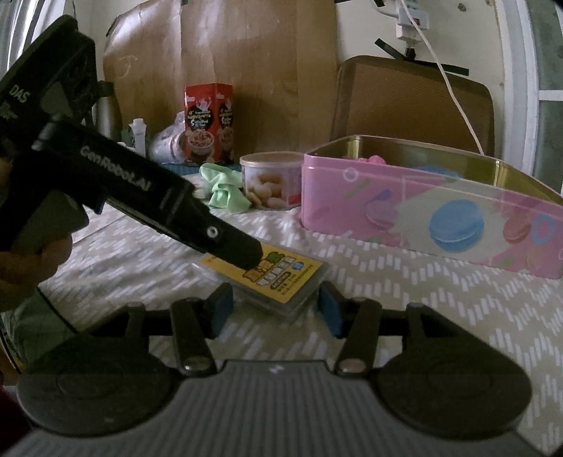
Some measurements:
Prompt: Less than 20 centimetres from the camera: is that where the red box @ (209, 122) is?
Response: No

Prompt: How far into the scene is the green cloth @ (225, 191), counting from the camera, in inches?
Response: 11.5 inches

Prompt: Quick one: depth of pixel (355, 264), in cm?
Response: 18.2 centimetres

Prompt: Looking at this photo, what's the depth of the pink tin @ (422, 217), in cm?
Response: 18.4 centimetres

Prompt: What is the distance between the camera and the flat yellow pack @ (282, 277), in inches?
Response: 6.2 inches

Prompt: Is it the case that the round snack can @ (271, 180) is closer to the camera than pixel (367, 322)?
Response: No

